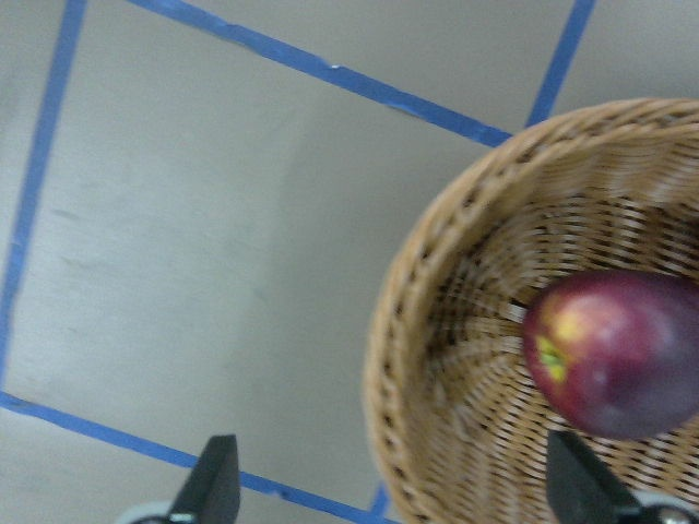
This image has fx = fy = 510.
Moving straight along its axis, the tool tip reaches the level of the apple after 5 cm.
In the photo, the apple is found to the right of the gripper.
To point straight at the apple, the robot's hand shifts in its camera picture up.
